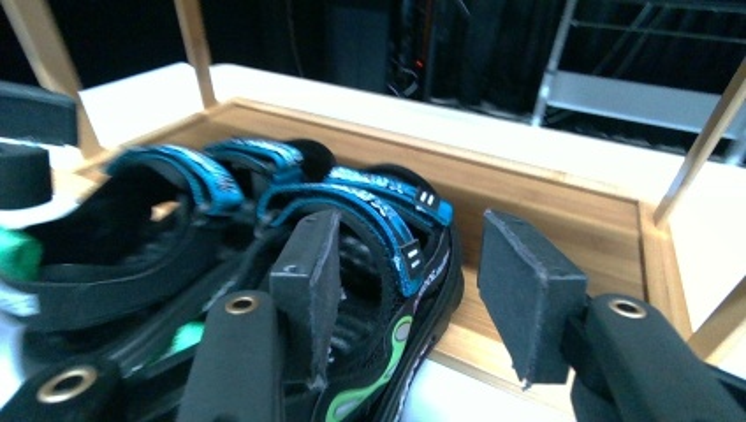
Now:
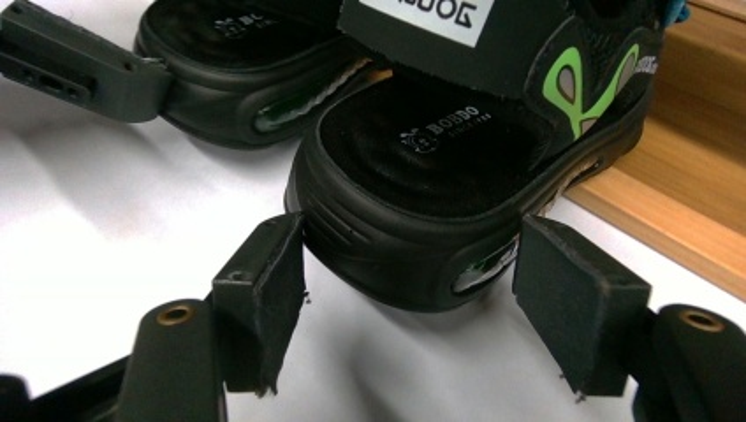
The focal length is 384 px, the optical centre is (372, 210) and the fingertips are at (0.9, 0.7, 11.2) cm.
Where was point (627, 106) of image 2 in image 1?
[435, 292]
